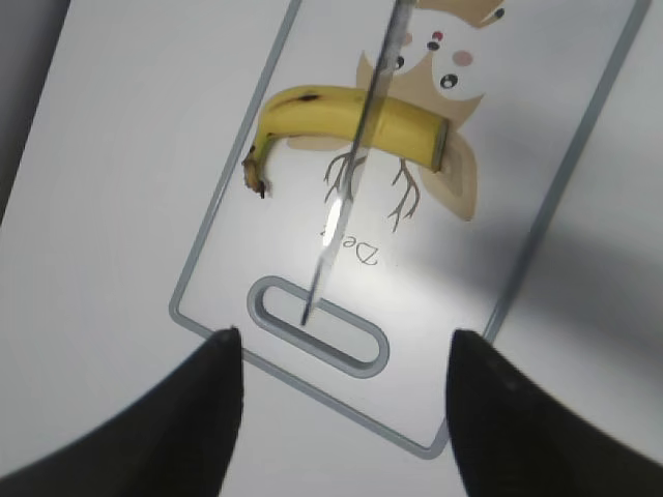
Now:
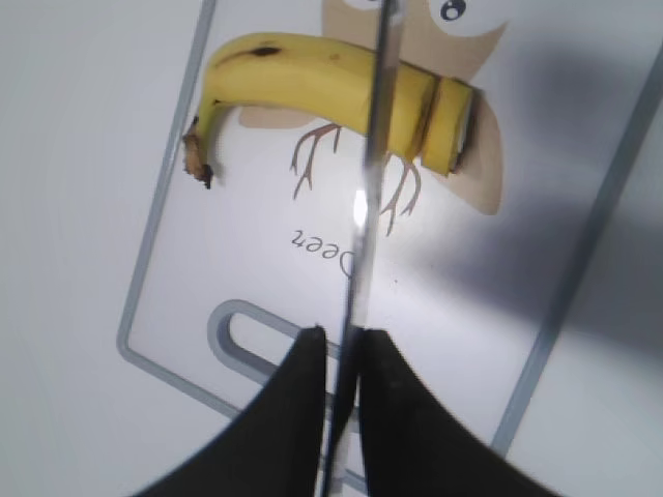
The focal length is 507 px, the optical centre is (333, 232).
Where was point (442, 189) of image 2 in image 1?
[434, 201]
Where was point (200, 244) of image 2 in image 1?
[247, 232]
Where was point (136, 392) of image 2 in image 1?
[179, 349]
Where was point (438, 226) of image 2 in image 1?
[430, 227]
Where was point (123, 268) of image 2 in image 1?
[180, 249]
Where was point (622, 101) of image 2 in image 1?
[556, 151]
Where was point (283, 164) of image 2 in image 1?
[318, 177]
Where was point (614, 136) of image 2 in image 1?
[550, 173]
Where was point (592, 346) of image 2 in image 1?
[530, 316]
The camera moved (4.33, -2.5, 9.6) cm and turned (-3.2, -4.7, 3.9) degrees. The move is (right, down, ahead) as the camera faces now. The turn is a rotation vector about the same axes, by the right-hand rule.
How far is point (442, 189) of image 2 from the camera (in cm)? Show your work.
Match in image 1: (434, 201)
Lens distortion: small
Corrected for the turn = (434, 201) rotated by (3.2, 4.7, -3.9) degrees = (475, 163)
Shift in x = 475 − 442 = 33 px
Pixels from centre = 475 − 333 = 142 px
Depth = (focal length × move right − pixels from centre × move ahead) / shift = (507 × 4.33 − 142 × 9.6) / 33 = (2195.31 − 1363.2) / 33 = 832.11 / 33 = 25.2 cm
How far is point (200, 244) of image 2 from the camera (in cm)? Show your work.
Match in image 1: (247, 232)
Lens distortion: small
Corrected for the turn = (247, 232) rotated by (3.2, 4.7, -3.9) degrees = (288, 208)
Shift in x = 288 − 200 = 88 px
Pixels from centre = 288 − 333 = -45 px
Depth = (focal length × move right − pixels from centre × move ahead) / shift = (507 × 4.33 − (-45) × 9.6) / 88 = (2195.31 − (-432)) / 88 = 2627.31 / 88 = 29.9 cm
